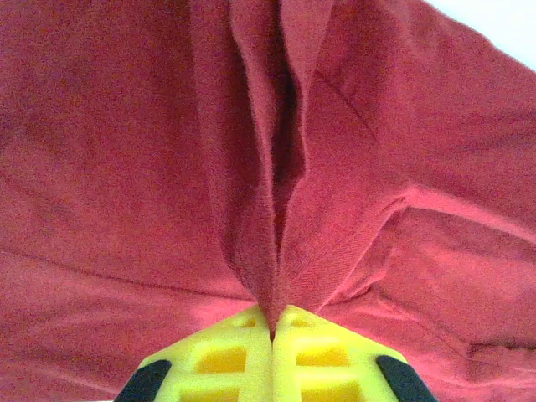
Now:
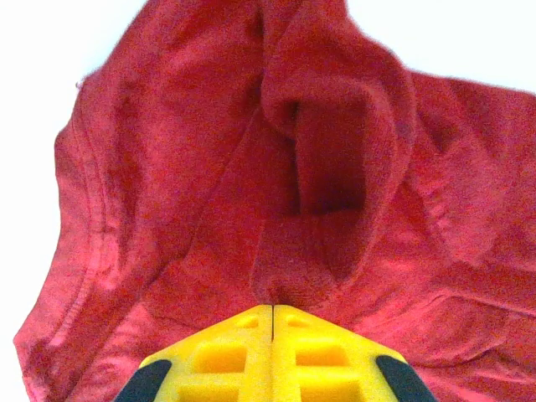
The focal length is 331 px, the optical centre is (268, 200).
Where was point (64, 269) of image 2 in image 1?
out of view
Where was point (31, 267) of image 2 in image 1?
out of view
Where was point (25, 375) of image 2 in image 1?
out of view
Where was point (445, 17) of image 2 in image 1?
out of view
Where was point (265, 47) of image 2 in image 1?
out of view
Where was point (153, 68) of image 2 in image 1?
out of view
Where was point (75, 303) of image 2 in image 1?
out of view
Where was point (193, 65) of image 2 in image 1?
out of view
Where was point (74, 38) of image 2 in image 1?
out of view
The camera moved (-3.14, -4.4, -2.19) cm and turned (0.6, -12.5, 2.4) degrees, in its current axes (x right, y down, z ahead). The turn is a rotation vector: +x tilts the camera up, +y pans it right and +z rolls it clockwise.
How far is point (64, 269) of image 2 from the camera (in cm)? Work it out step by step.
In image 1: out of view, so can't triangulate
Estimated depth ≈ 19.2 cm
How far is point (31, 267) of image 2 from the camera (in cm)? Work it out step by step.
In image 1: out of view, so can't triangulate
Estimated depth ≈ 19.7 cm
